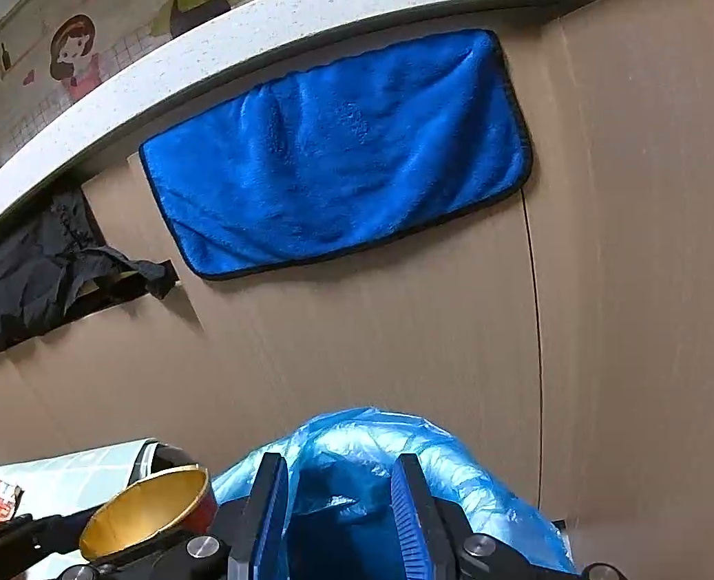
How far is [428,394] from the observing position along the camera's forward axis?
18.29 inches

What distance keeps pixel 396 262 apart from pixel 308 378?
17.2 centimetres

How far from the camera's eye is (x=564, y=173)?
34.1cm

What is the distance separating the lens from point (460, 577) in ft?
0.215

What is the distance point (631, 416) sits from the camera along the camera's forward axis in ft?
0.941

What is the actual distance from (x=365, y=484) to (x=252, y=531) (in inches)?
8.35

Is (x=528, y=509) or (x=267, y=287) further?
(x=267, y=287)

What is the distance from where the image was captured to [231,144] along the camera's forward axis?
1.189 feet

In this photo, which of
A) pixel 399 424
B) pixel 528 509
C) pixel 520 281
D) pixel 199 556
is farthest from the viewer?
pixel 520 281

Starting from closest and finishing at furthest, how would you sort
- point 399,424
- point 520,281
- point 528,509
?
point 528,509, point 399,424, point 520,281

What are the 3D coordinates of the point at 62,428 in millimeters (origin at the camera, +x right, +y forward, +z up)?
(-538, 604, -233)

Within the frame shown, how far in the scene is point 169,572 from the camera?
59mm

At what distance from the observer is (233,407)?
51.2 cm

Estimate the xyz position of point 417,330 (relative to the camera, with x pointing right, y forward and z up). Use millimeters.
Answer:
(62, 432, -41)

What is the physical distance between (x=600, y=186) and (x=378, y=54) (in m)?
0.208

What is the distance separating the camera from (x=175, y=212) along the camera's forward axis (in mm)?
396

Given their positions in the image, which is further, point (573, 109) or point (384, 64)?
point (384, 64)

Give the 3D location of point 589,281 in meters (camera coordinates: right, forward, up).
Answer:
(0.217, 0.356, 0.015)

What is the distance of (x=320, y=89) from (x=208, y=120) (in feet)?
0.353

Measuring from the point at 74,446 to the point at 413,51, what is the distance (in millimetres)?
807

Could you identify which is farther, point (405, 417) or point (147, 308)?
point (147, 308)

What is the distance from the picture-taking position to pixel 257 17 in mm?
302

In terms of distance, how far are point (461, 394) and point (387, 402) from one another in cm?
8.6
